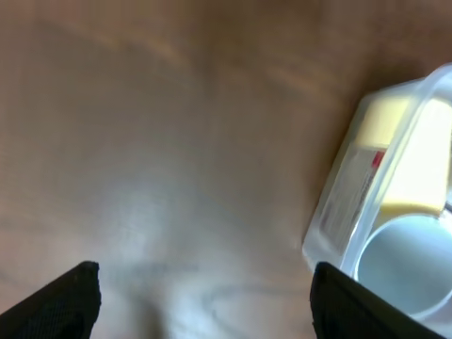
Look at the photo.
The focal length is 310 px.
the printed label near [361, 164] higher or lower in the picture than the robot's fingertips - higher
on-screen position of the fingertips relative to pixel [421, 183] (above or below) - below
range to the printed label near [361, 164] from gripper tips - 7 in
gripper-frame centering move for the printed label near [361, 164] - 5 in to the right, 1 in down
